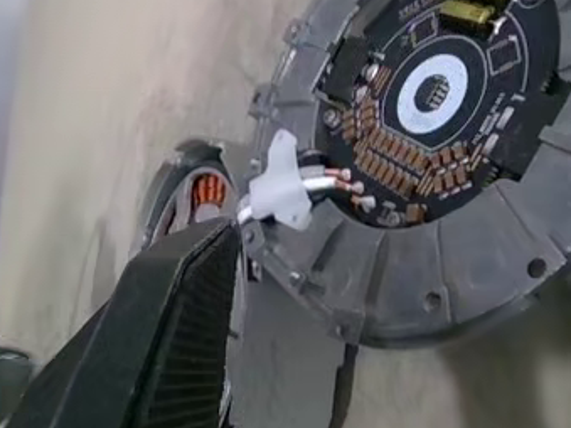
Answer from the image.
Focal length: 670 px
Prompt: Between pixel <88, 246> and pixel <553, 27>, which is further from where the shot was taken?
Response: pixel <88, 246>

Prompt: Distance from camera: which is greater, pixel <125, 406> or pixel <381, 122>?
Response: pixel <381, 122>

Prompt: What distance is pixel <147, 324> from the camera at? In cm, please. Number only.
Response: 7.3

